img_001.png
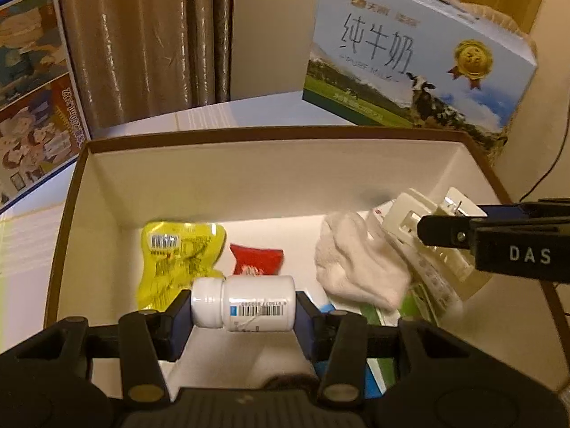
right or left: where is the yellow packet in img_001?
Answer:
Left.
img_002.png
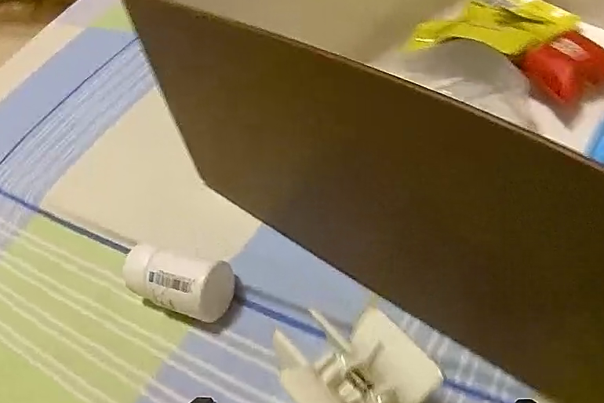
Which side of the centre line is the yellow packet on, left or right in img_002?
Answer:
Right.
